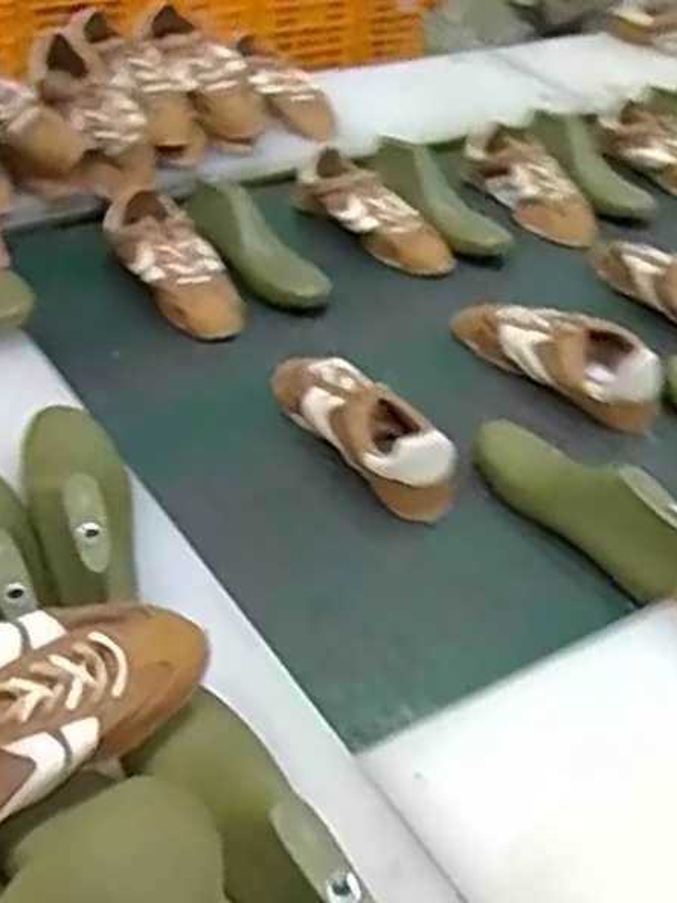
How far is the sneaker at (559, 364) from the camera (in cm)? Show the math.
Edges: (466, 308), (660, 413)
Real size parallel to the image plane ≈ 23.3 cm
Size in pixels = √((660 - 466)² + (413 - 308)²) = 221 px
Focal length ≈ 1110 px
Distance from the camera = focal length × real size / size in pixels = 1110 × 23.3 / 221 = 117.0 cm
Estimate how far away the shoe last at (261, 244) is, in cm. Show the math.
Edges: (197, 184), (314, 310)
Real size parallel to the image plane ≈ 20.3 cm
Size in pixels = √((314 - 197)² + (310 - 184)²) = 172 px
Distance from the camera = focal length × real size / size in pixels = 1110 × 20.3 / 172 = 131.0 cm
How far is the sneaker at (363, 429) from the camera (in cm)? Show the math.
Edges: (286, 359), (448, 510)
Real size parallel to the image plane ≈ 20.8 cm
Size in pixels = √((448 - 286)² + (510 - 359)²) = 221 px
Distance from the camera = focal length × real size / size in pixels = 1110 × 20.8 / 221 = 104.5 cm
